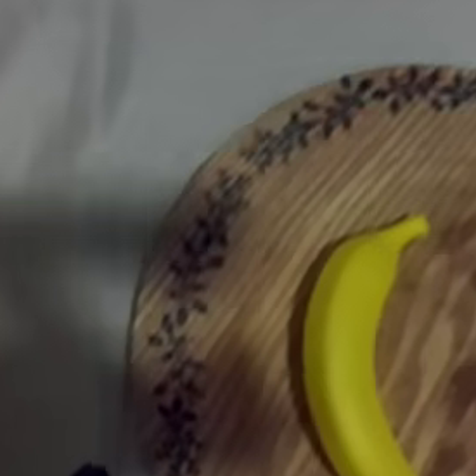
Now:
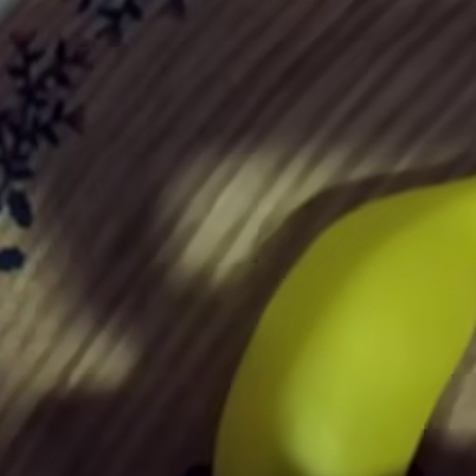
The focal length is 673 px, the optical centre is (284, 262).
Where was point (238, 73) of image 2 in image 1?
[312, 189]
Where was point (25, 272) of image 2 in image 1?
[226, 268]
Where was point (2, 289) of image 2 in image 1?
[216, 275]
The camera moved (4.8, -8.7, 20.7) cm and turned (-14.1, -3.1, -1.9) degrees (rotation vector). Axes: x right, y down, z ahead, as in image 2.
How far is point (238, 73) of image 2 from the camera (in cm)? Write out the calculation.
Match in image 1: (312, 189)
Lens distortion: too large to triangulate
Depth by eye ≈ 14.0 cm
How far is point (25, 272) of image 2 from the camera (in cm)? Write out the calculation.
Match in image 1: (226, 268)
Lens distortion: too large to triangulate
Depth by eye ≈ 14.2 cm
